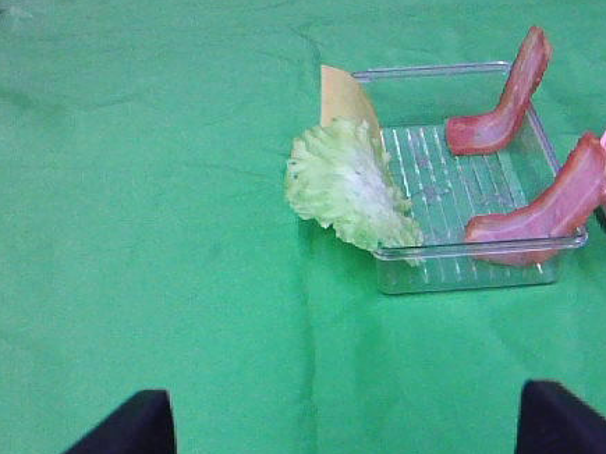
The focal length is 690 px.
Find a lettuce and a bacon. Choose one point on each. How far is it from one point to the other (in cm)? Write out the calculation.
Lettuce: pixel (339, 184), depth ~ 43.6 cm
Bacon: pixel (485, 132), depth ~ 54.6 cm
Gap across the image ~ 12.7 cm
Depth gap = 54.6 - 43.6 = 11.0 cm
Distance = sqrt(gap across the image**2 + depth gap**2) = sqrt(12.7**2 + 11.0**2) = 16.8 cm
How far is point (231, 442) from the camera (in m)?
0.38
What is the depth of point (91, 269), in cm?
46.6
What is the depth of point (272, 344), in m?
0.42
